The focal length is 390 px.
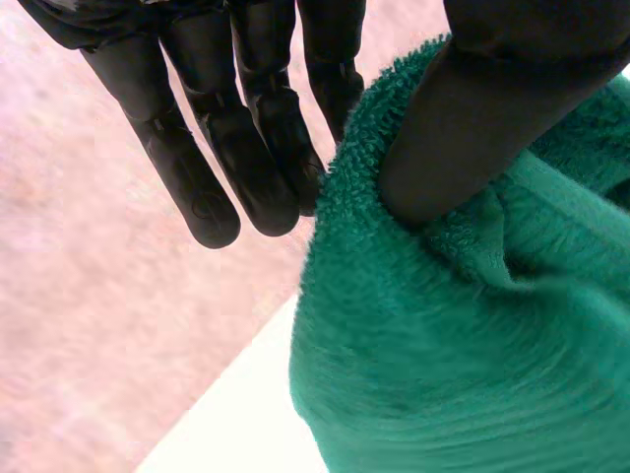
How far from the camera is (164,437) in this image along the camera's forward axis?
568mm

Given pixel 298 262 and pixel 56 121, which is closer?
pixel 56 121

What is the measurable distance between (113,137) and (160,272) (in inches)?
8.48

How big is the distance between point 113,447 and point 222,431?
0.253 m

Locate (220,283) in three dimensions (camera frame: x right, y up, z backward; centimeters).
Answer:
(-15.8, -7.2, -64.2)

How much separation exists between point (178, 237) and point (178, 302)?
0.102 metres

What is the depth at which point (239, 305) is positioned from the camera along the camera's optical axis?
65.5 cm

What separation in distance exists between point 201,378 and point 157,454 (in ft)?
0.404

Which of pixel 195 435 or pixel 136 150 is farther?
pixel 136 150

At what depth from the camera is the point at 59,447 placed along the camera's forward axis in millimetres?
559

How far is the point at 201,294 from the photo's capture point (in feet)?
2.069

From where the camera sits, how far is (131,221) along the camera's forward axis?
58.7 cm

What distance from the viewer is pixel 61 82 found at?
1.797 ft

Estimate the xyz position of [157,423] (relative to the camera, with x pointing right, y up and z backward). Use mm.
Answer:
(-250, -291, -607)

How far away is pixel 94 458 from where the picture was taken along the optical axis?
1.891ft

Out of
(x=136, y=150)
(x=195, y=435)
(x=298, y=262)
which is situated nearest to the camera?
(x=195, y=435)

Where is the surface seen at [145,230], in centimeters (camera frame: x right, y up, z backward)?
(-26.4, 1.5, -59.6)

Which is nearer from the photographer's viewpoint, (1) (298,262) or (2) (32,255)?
(2) (32,255)

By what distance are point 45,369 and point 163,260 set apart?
221 millimetres

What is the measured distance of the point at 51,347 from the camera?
21.73 inches

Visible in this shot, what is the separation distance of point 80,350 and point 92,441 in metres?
0.141

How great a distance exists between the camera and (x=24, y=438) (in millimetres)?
542

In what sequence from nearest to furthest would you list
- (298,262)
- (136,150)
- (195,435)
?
(195,435)
(136,150)
(298,262)
